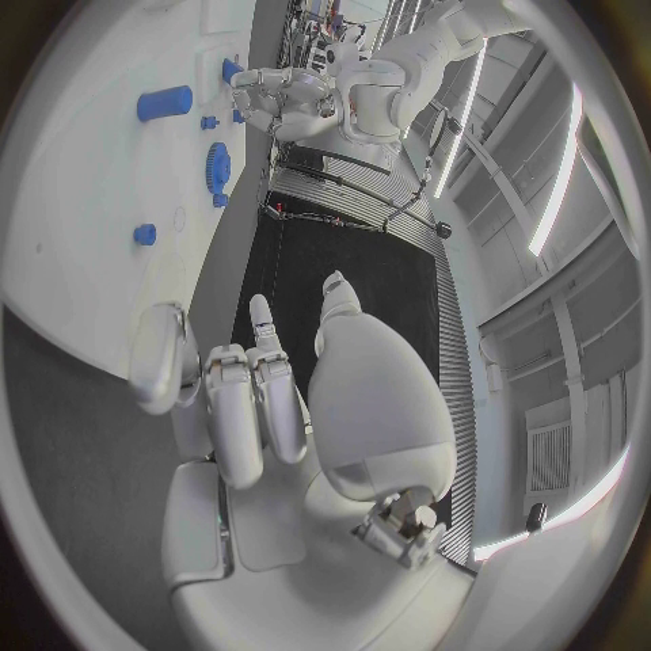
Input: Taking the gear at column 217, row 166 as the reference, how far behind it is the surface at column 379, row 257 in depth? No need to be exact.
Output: 85 cm
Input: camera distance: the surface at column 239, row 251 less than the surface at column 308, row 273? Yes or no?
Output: Yes
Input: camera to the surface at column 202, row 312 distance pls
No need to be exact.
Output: 29 cm
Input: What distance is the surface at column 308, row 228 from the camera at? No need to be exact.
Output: 94 cm
